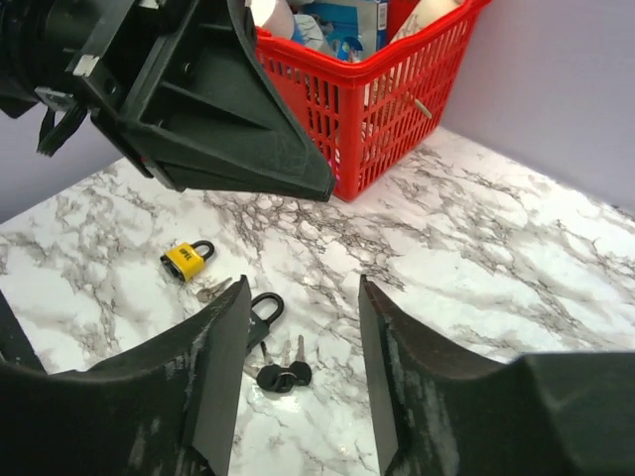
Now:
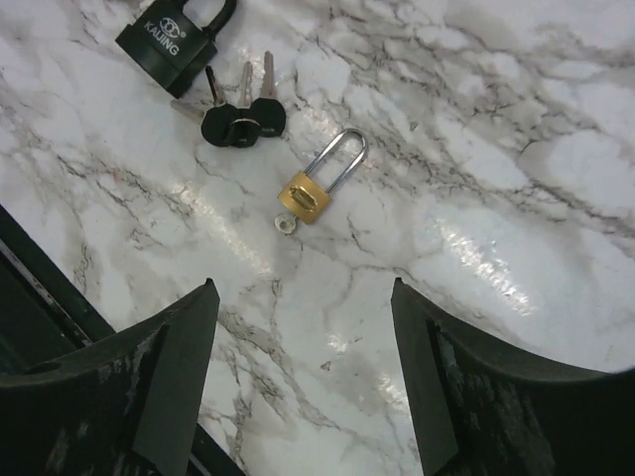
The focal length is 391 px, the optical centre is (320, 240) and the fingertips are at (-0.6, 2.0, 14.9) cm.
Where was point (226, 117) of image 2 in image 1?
[274, 371]
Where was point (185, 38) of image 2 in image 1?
[254, 325]
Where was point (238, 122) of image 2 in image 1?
[283, 375]
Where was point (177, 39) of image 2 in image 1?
[249, 324]
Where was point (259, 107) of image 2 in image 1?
[295, 366]
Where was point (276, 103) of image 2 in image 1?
[306, 364]
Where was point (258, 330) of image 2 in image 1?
out of view
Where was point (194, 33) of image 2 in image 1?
[258, 321]
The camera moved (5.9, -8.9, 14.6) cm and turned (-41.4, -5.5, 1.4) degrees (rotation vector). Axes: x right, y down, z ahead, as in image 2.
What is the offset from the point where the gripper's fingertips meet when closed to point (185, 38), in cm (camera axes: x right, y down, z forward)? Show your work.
In image 1: (254, 325)
Lens distortion: small
Without the rotation = (254, 325) rotated by (41.4, 5.5, -1.4) degrees = (287, 24)
Shift in x = 287 - 185 = 102 px
Pixels from centre = 287 - 320 = -33 px
Depth = (focal length · move right - pixels from centre · move ahead) / shift = (391 · 5.9 - (-33) · 14.6) / 102 = (2306.9 - (-481.8)) / 102 = 2788.7 / 102 = 27.3 cm
Right of the camera ≈ -9.6 cm
Down from the camera ≈ -14.2 cm
Offset = (right, down, depth) - fingertips = (-9.6, -14.2, 27.3) - (-0.6, 2.0, 14.9) = (-9.0, -16.2, 12.4) cm
Would the fingertips close on that exact spot? no
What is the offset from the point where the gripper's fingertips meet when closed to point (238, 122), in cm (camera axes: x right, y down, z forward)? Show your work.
In image 1: (283, 375)
Lens distortion: small
Without the rotation = (283, 375) rotated by (41.4, 5.5, -1.4) degrees = (322, 79)
Shift in x = 322 - 238 = 84 px
Pixels from centre = 322 - 320 = 2 px
Depth = (focal length · move right - pixels from centre · move ahead) / shift = (391 · 5.9 - 2 · 14.6) / 84 = (2306.9 - 29.2) / 84 = 2277.7 / 84 = 27.1 cm
Right of the camera = (x - centre x) · depth / focal length = (238 - 320) · 27.1 / 391 = -5.7 cm
Down from the camera = (y - centre y) · depth / focal length = (122 - 240) · 27.1 / 391 = -8.2 cm
Offset = (right, down, depth) - fingertips = (-5.7, -8.2, 27.1) - (-0.6, 2.0, 14.9) = (-5.1, -10.2, 12.2) cm
Would the fingertips close on that exact spot? no
